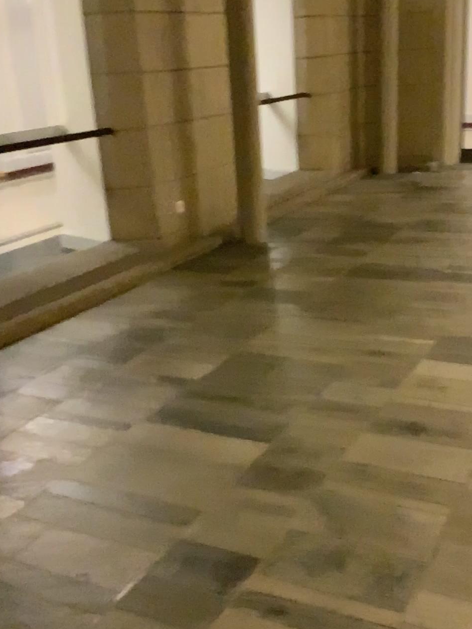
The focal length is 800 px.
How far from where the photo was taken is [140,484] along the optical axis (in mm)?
2834

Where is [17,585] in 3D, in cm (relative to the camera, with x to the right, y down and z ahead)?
(-63, 78, 232)

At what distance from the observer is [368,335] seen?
4116 mm

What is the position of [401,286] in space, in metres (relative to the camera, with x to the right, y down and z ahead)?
(1.02, -0.17, 4.86)

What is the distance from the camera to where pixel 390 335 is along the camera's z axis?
4.10 meters

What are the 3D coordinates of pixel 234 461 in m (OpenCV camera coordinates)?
(-0.01, 0.55, 2.95)

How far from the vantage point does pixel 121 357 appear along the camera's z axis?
159 inches

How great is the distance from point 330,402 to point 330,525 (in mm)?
923

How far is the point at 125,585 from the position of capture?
229 cm

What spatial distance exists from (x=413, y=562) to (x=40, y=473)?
1.40m

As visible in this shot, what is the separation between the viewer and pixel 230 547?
2438mm

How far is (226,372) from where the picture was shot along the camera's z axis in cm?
376

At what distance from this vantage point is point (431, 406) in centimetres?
328

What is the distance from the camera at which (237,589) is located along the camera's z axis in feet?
7.36
